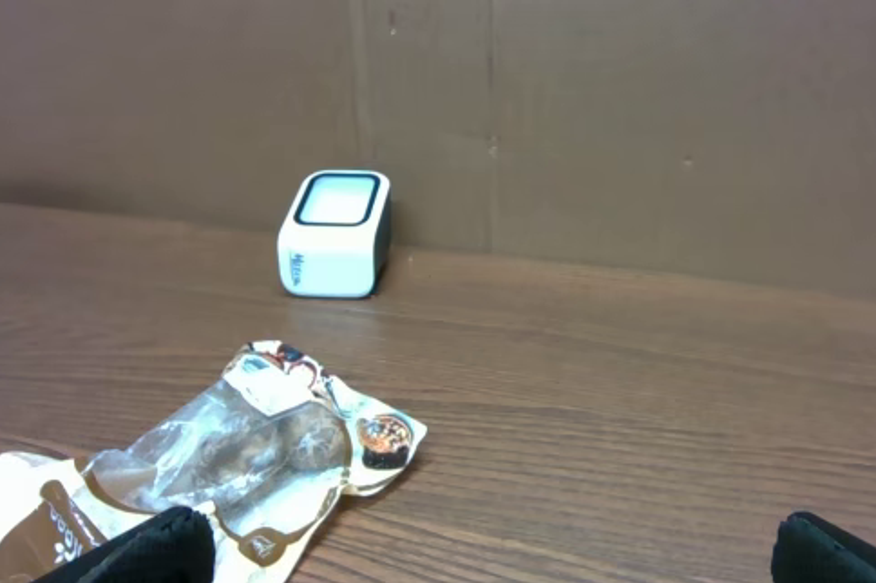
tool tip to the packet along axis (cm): 19.8
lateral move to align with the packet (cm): left by 12.1
